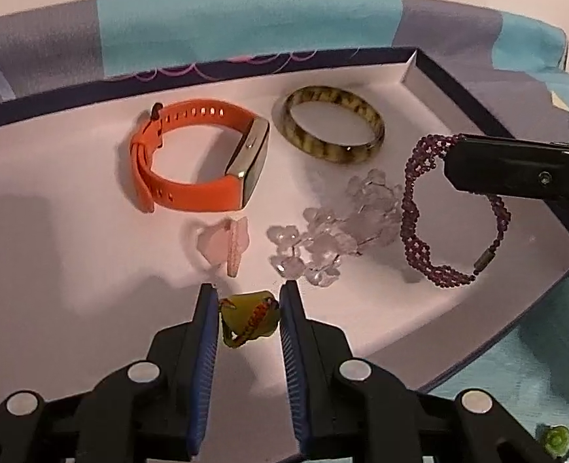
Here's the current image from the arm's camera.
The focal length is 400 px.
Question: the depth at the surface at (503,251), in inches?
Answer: 7.9 in

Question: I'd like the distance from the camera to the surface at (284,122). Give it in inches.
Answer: 8.6 in

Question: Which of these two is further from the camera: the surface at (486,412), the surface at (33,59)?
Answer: The surface at (33,59)

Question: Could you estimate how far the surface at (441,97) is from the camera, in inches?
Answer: 10.2 in

